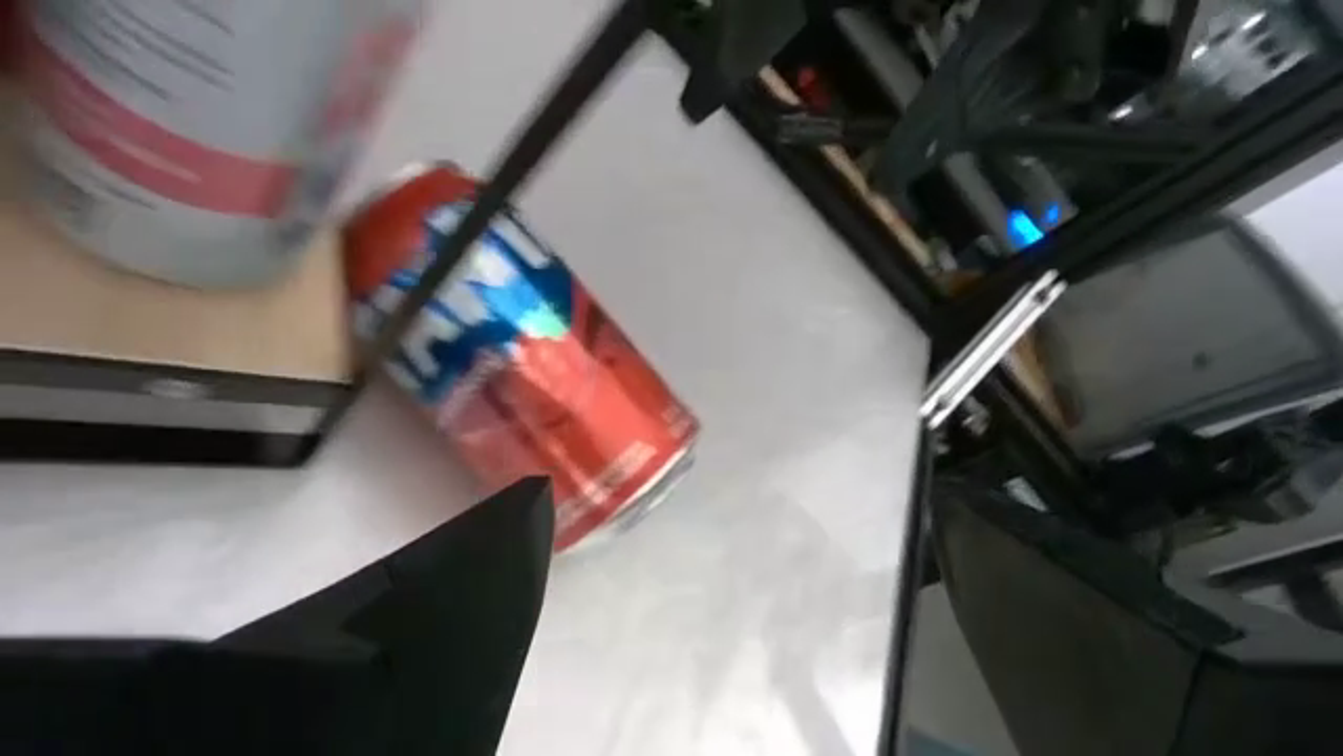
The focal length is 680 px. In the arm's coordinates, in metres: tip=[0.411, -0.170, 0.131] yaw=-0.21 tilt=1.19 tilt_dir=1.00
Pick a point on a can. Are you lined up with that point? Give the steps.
Can: pixel (525, 368)
Where the gripper would land, going straight down: (398, 687)
Gap right in the picture: about -0.008 m (measured parallel to the ground, though from here the point appears right of the landing spot)
Gap up in the picture: about 0.071 m
Picture right, in the arm's axes = (cos(yaw), sin(yaw)) = (cos(-0.21), sin(-0.21)) = (0.978, -0.208)
Picture up, in the arm's axes = (-sin(yaw), cos(yaw)) = (0.208, 0.978)
Move = gap right * picture right + gap up * picture up = -0.008 * (0.978, -0.208) + 0.071 * (0.208, 0.978) = (0.007, 0.071) m
Goal = tip + move = (0.411, -0.170) + (0.007, 0.071) = (0.418, -0.099) m
Distance to move = sqrt(0.007^2 + 0.071^2) = 0.071 m
Lined up (within 0.02 m)? 0.071 >= 0.02, so no
